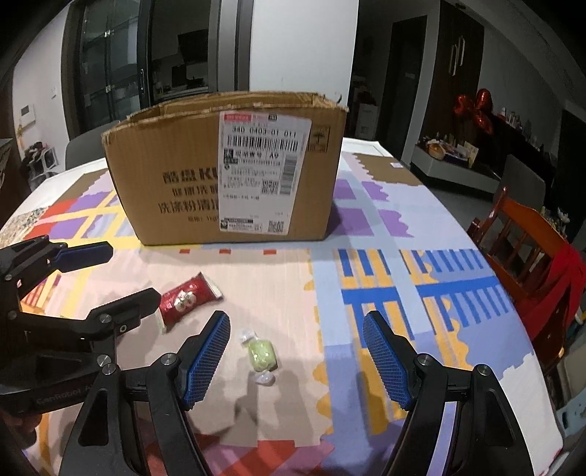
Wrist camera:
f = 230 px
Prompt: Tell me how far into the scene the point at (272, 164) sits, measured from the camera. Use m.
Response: about 0.187 m

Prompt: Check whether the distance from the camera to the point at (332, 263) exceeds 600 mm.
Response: no

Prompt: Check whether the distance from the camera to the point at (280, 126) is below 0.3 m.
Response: yes

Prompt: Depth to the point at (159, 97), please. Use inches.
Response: about 90.7 in

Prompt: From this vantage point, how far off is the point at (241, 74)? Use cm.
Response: about 98.3 cm

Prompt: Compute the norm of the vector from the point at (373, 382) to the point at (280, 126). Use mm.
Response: about 218 mm

